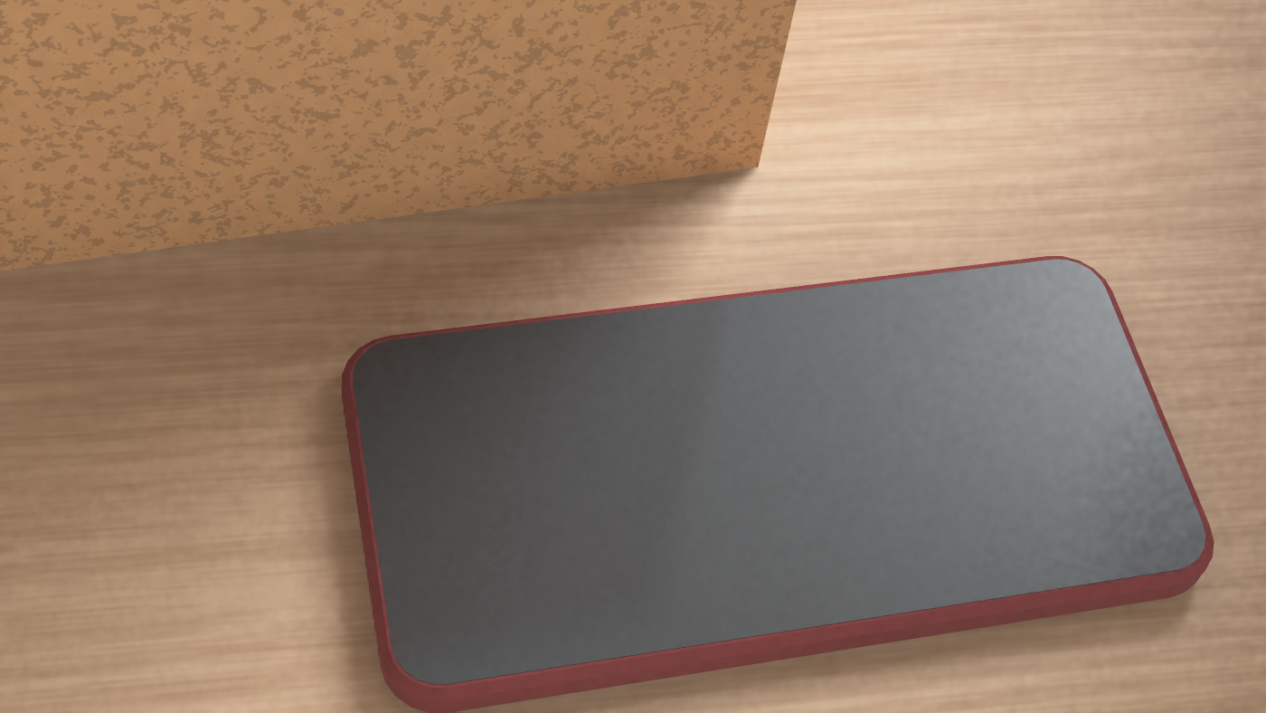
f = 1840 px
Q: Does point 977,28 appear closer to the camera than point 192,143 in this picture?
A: no
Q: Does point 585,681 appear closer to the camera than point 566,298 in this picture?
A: yes
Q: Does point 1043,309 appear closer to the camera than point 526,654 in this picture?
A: no
